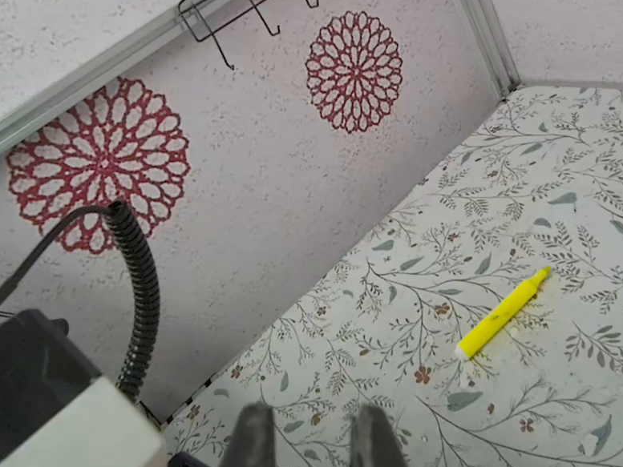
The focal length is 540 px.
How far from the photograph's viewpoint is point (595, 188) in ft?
1.943

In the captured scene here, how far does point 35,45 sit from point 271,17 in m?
0.291

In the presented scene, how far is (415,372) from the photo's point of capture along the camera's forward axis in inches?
21.65

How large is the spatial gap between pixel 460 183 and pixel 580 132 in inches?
6.38

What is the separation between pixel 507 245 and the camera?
0.604 m

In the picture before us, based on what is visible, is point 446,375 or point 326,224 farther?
point 326,224

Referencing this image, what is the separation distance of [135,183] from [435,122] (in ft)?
1.582

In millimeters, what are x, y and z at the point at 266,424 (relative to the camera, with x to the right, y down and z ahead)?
(-7, 28, 92)

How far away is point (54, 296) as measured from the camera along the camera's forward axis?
66.7 cm

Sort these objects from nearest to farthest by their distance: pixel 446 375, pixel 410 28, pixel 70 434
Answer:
pixel 70 434
pixel 446 375
pixel 410 28

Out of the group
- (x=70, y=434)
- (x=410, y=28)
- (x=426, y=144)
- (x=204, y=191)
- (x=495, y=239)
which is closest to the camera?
(x=70, y=434)

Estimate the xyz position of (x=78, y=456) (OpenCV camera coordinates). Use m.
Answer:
(-0.044, 0.038, 0.111)

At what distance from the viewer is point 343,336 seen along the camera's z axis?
636mm

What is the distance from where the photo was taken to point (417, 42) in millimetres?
817

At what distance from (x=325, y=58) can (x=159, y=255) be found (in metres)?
0.341

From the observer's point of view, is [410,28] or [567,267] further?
[410,28]

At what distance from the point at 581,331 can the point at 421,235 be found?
243 mm

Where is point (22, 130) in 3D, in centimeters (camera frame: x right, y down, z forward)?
(-31.4, -10.7, 57.7)

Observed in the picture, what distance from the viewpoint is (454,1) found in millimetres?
830

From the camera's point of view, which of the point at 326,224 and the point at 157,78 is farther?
the point at 326,224

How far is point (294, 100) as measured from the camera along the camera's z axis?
0.746 metres

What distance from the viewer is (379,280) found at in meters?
0.674

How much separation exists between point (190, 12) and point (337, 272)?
0.364 metres
